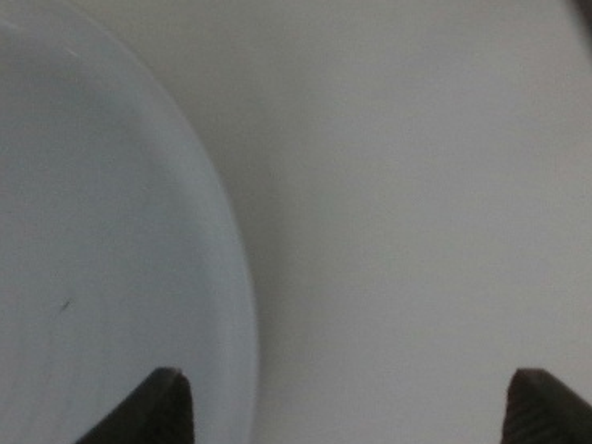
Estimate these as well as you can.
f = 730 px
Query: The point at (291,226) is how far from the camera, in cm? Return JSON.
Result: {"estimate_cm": 17.7}
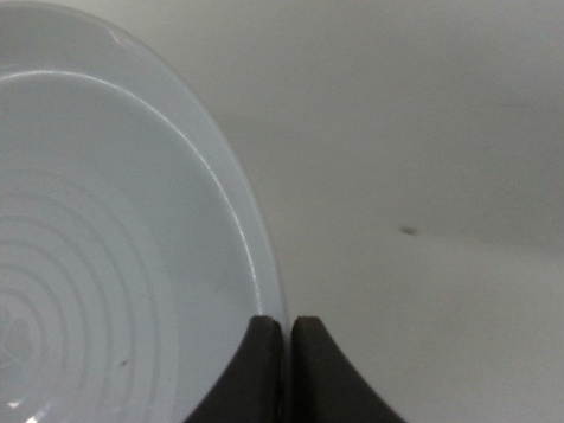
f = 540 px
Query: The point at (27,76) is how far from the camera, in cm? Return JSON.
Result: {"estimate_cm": 15.8}
